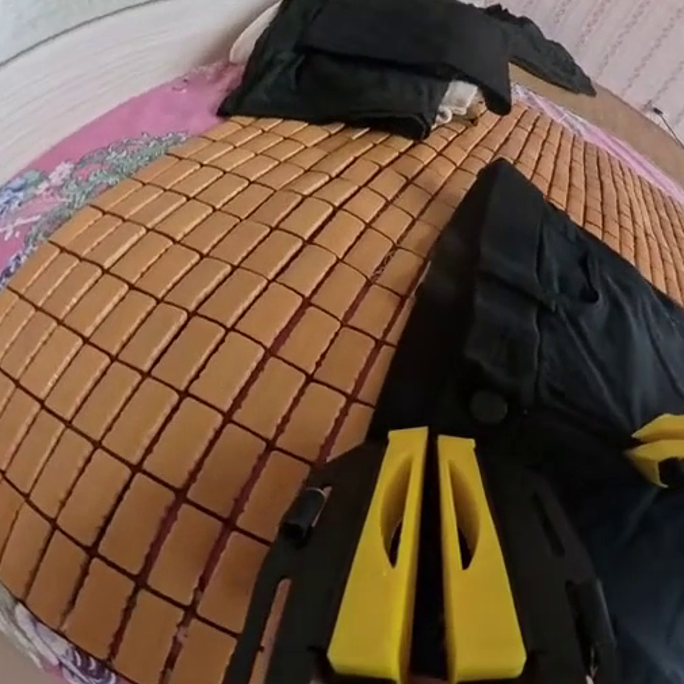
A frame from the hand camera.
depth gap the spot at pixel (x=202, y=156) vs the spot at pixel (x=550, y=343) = 10 centimetres
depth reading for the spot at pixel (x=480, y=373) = 18 centimetres
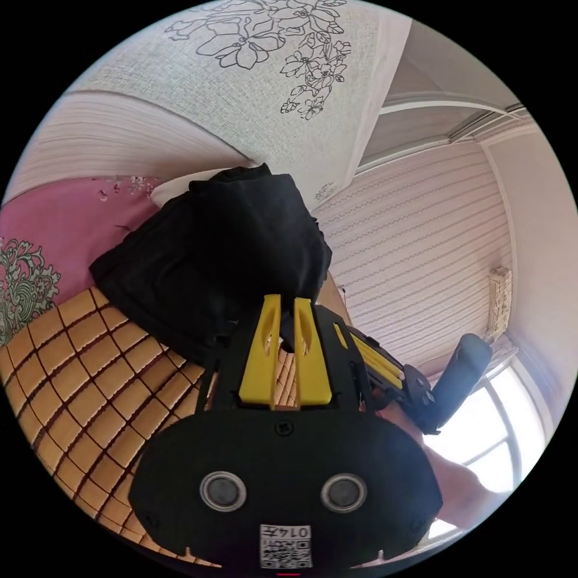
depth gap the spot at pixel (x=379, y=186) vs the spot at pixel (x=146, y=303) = 111 centimetres
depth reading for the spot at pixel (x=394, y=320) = 172 centimetres
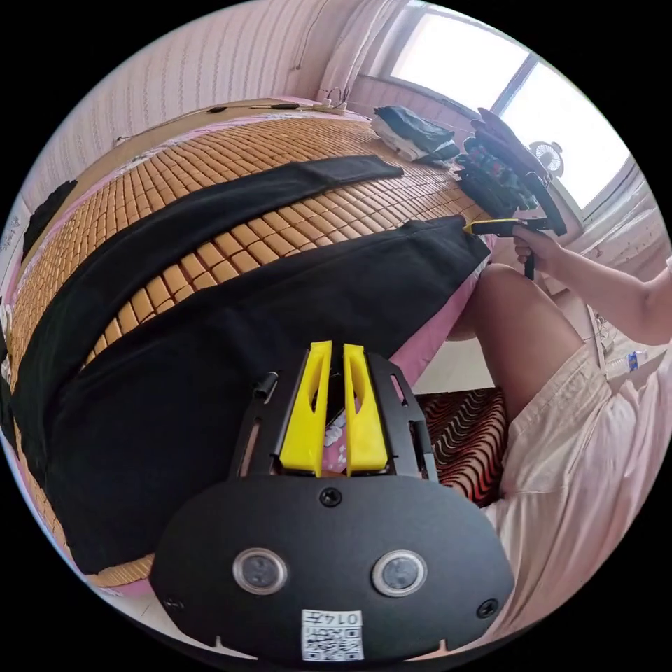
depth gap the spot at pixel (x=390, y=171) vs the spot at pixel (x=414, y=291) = 14 centimetres
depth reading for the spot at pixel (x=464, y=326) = 42 centimetres
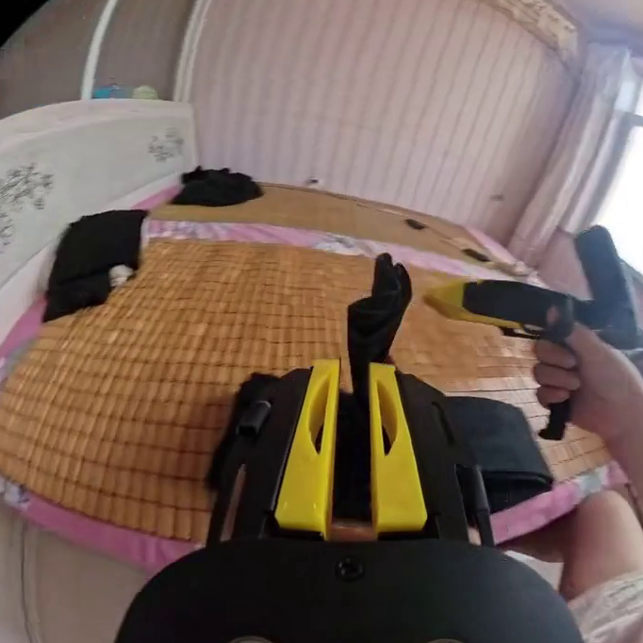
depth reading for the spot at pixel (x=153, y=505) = 25 centimetres
